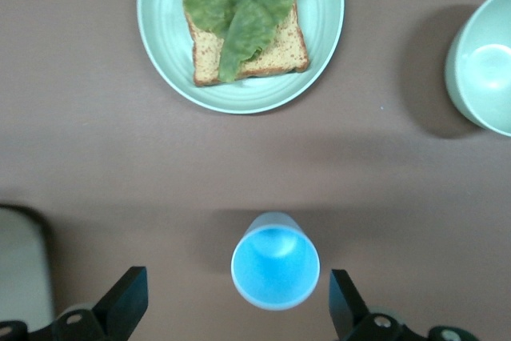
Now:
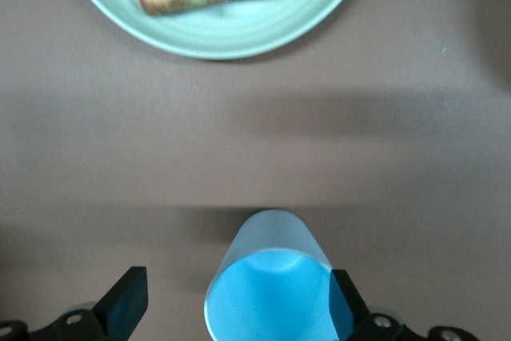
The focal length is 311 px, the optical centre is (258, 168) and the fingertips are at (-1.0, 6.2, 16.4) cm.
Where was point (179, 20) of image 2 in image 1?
[215, 89]
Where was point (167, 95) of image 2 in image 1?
[204, 135]
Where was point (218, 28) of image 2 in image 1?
[239, 94]
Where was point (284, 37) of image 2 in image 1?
[281, 100]
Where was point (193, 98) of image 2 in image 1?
[222, 136]
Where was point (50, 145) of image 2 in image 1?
[124, 166]
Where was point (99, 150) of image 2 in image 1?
[156, 170]
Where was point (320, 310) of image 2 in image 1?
[305, 274]
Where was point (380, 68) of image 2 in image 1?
[342, 119]
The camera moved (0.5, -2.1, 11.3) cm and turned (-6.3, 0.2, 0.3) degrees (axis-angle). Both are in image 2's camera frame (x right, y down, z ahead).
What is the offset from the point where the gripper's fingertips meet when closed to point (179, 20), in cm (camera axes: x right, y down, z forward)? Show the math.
In image 1: (215, 89)
Lens distortion: small
Without the rotation = (215, 89) rotated by (6.3, -0.2, -0.3) degrees = (212, 52)
Shift in x = 212 - 179 = 33 px
Pixels from centre = 212 - 258 = -46 px
Depth = (focal length × move right - pixels from centre × move ahead) / shift = (311 × 0.5 - (-46) × 11.3) / 33 = (155.5 - (-519.8)) / 33 = 675.3 / 33 = 20.5 cm
Right of the camera = (x - centre x) × depth / focal length = (179 - 258) × 20.5 / 311 = -5.2 cm
Down from the camera = (y - centre y) × depth / focal length = (20 - 168) × 20.5 / 311 = -9.8 cm
Offset = (right, down, depth) - fingertips = (-5.2, -9.8, 20.5) - (-1.0, 6.2, 16.4) = (-4.2, -16.0, 4.1) cm
Would the fingertips close on that exact spot? no
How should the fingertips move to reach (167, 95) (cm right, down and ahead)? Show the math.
In image 1: (204, 135)
Lens distortion: small
Without the rotation = (204, 135) rotated by (6.3, -0.2, -0.3) degrees = (202, 100)
Shift in x = 202 - 167 = 35 px
Pixels from centre = 202 - 258 = -56 px
Depth = (focal length × move right - pixels from centre × move ahead) / shift = (311 × 0.5 - (-56) × 11.3) / 35 = (155.5 - (-632.8)) / 35 = 788.3 / 35 = 22.5 cm
Right of the camera = (x - centre x) × depth / focal length = (167 - 258) × 22.5 / 311 = -6.6 cm
Down from the camera = (y - centre y) × depth / focal length = (95 - 168) × 22.5 / 311 = -5.3 cm
Offset = (right, down, depth) - fingertips = (-6.6, -5.3, 22.5) - (-1.0, 6.2, 16.4) = (-5.6, -11.5, 6.1) cm
Would the fingertips close on that exact spot? no
